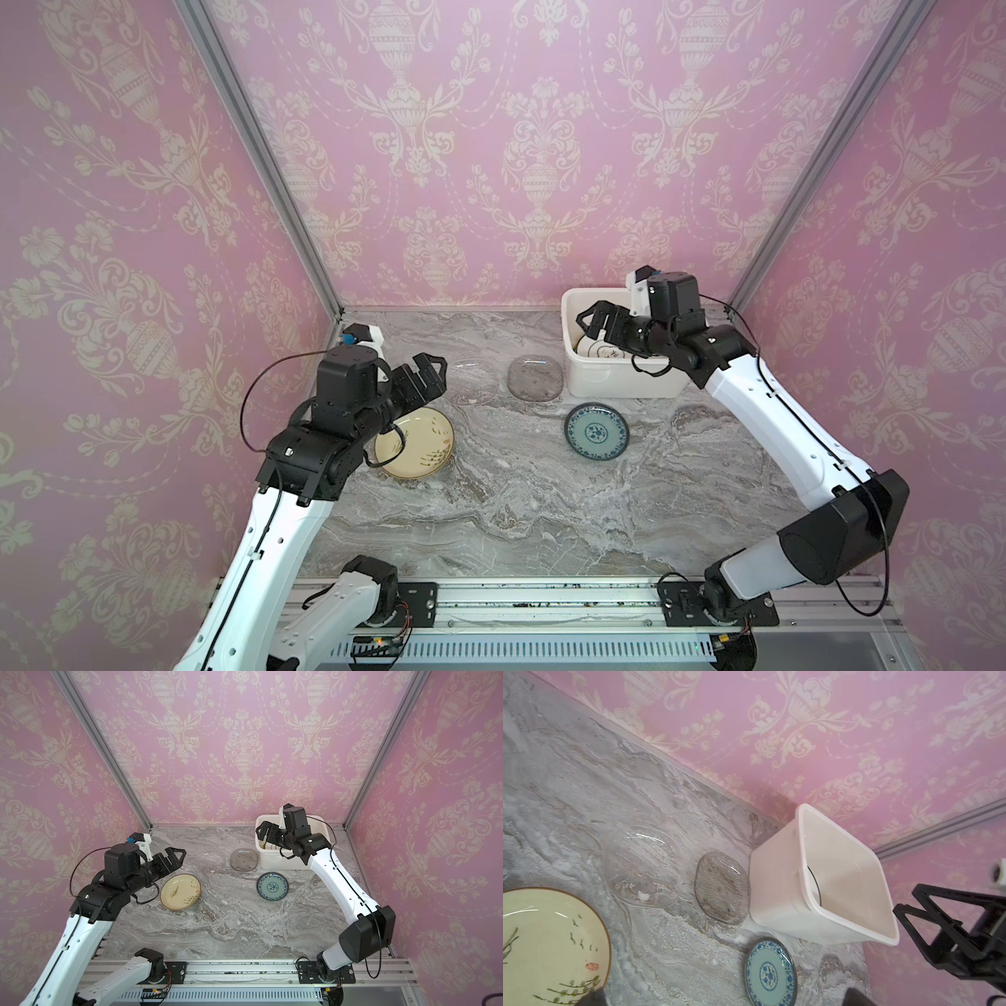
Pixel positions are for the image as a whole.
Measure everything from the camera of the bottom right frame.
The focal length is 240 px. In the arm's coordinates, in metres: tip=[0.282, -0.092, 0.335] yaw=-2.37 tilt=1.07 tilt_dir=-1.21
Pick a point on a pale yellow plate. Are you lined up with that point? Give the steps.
Pale yellow plate: at (509, 973)
Spot straight below the gripper: (578, 1000)
Offset right in the picture ≈ -0.082 m
Offset up in the picture ≈ 0.028 m
Picture right, in the arm's axes = (cos(yaw), sin(yaw)) = (cos(-2.37), sin(-2.37)) = (-0.717, -0.697)
Picture up, in the arm's axes = (-sin(yaw), cos(yaw)) = (0.697, -0.717)
Move = offset right × picture right + offset up × picture up = -0.082 × (-0.717, -0.697) + 0.028 × (0.697, -0.717) = (0.078, 0.037) m
Target = tip + move = (0.282, -0.092) + (0.078, 0.037) = (0.360, -0.055) m
Distance to move = √(0.078² + 0.037²) = 0.086 m
Lined up (within 0.02 m)? 0.086 ≥ 0.02, so no
